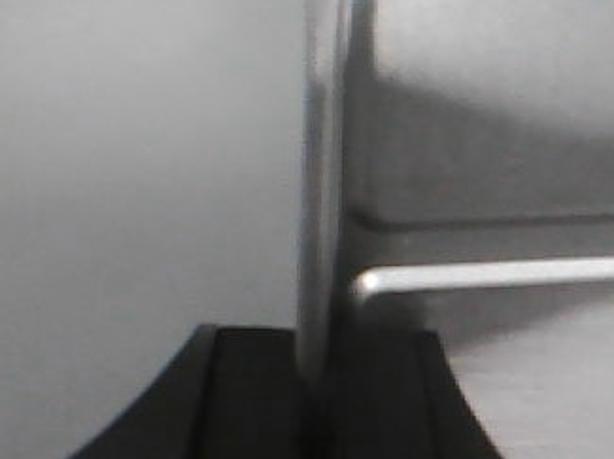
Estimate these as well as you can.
Q: Give the depth of pixel column 571, row 19 relative to the camera.
A: 135 mm
Q: Is the camera more than 200 mm away from pixel column 405, row 278? Yes or no?
A: no
Q: Report the depth value at pixel column 478, row 407.
A: 152 mm
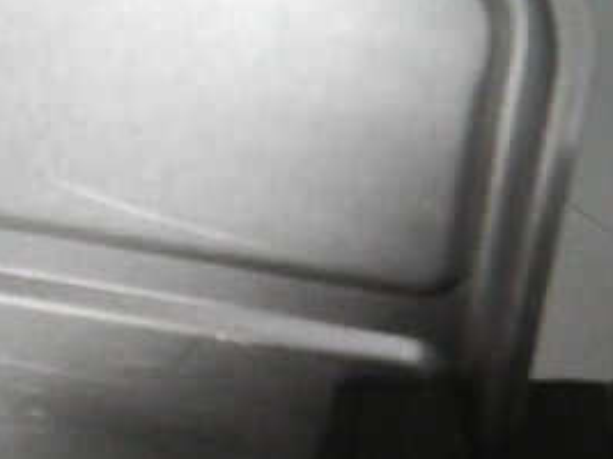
Q: Give the depth of pixel column 99, row 115 relative to the camera.
A: 120 mm
Q: Is the camera more than 170 mm away from pixel column 33, row 239? Yes or no?
A: no
Q: Report the depth value at pixel column 65, row 141.
A: 122 mm
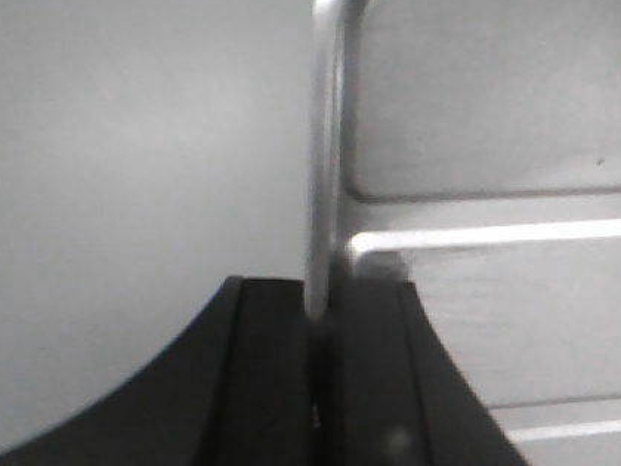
Q: Give the depth of pixel column 467, row 363 relative to the camera.
A: 162 mm
Q: Is the camera more than 48 mm away from pixel column 82, row 459? Yes or no?
A: yes
Q: Report the depth value at pixel column 299, row 364.
A: 98 mm
